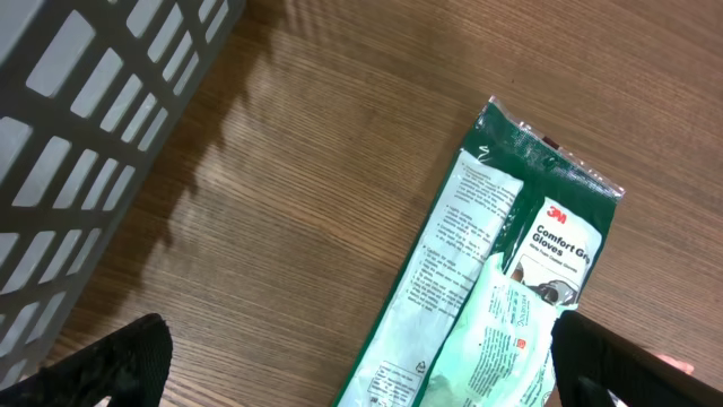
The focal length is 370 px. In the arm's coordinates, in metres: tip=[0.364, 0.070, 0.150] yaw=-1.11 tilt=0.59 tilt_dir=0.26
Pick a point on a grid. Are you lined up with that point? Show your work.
Grid: pixel (106, 60)
Going straight down, the gripper lands at: (329, 281)
Gap right in the picture ≈ -0.089 m
Gap up in the picture ≈ 0.090 m
Picture right, in the arm's axes = (cos(yaw), sin(yaw)) = (cos(-1.11), sin(-1.11)) = (0.445, -0.896)
Picture up, in the arm's axes = (-sin(yaw), cos(yaw)) = (0.896, 0.445)
Move = gap right · picture right + gap up · picture up = -0.089 · (0.445, -0.896) + 0.090 · (0.896, 0.445) = (0.041, 0.120) m
Goal = tip + move = (0.364, 0.070) + (0.041, 0.120) = (0.405, 0.190) m
Length of the move = √(0.041² + 0.120²) = 0.127 m
Lined up (within 0.02 m)? 0.127 ≥ 0.02, so no
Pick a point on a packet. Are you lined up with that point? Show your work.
Packet: pixel (511, 182)
Going straight down, the gripper lands at: (329, 281)
Gap right in the picture ≈ 0.131 m
Gap up in the picture ≈ 0.073 m
Picture right, in the arm's axes = (cos(yaw), sin(yaw)) = (cos(-1.11), sin(-1.11)) = (0.445, -0.896)
Picture up, in the arm's axes = (-sin(yaw), cos(yaw)) = (0.896, 0.445)
Move = gap right · picture right + gap up · picture up = 0.131 · (0.445, -0.896) + 0.073 · (0.896, 0.445) = (0.124, -0.085) m
Goal = tip + move = (0.364, 0.070) + (0.124, -0.085) = (0.488, -0.015) m
Length of the move = √(0.124² + (-0.085)²) = 0.150 m
Lined up (within 0.02 m)? 0.150 ≥ 0.02, so no
